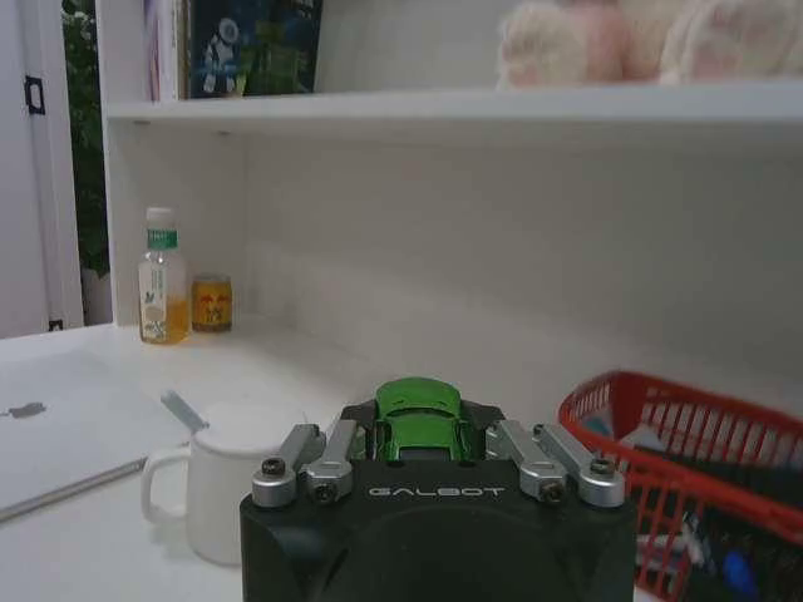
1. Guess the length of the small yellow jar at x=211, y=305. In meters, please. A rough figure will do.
0.09 m
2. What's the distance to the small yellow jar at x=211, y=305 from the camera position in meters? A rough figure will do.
0.80 m
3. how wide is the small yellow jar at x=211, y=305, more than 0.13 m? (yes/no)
No
